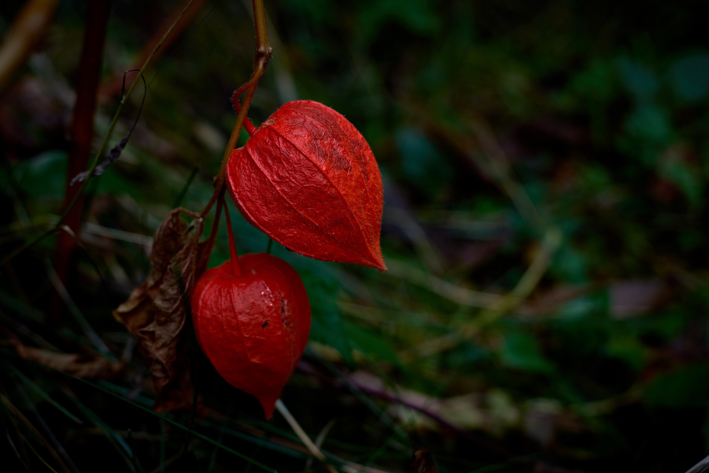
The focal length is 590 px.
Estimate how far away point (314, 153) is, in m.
0.153
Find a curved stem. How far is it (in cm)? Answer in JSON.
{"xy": [232, 243], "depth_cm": 16.9}
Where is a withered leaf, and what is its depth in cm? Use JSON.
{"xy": [167, 307], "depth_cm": 17.3}
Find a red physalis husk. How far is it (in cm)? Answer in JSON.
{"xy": [311, 185], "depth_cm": 15.3}
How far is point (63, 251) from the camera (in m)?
0.223
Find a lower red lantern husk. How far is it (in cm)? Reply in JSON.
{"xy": [252, 322], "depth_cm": 16.2}
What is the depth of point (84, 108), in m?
0.205
